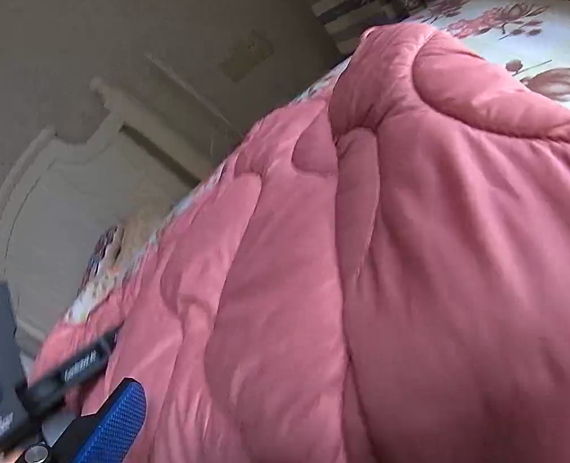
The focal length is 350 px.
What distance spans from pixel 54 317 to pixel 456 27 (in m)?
2.170

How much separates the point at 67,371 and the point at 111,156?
1.206 meters

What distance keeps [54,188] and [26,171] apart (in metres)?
0.167

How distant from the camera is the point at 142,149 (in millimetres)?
1243

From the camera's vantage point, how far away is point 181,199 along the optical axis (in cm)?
136.4

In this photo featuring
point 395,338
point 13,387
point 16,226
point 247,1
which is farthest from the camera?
point 16,226

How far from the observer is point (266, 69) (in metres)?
1.156

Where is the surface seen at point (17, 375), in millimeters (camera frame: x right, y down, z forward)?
(-229, 110, 208)

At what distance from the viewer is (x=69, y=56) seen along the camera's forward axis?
1.008 m

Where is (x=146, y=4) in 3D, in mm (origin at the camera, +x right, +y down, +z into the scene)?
(-479, -826, 961)

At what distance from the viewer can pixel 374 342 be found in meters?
0.088

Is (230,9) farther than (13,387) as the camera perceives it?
Yes

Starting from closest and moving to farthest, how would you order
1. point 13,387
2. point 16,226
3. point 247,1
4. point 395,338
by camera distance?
point 395,338, point 13,387, point 247,1, point 16,226

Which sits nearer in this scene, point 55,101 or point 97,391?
point 97,391

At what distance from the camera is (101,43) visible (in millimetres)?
1009

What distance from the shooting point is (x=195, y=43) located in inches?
42.25

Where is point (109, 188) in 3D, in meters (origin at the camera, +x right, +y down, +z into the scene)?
(-0.720, -0.200, 1.296)

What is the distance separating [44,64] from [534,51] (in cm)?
147.8

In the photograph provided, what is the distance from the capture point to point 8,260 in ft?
4.606

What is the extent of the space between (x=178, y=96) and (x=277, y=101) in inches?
14.34

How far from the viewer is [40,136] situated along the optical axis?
1132mm

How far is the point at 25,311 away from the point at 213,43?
1.783 m

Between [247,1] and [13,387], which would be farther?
[247,1]
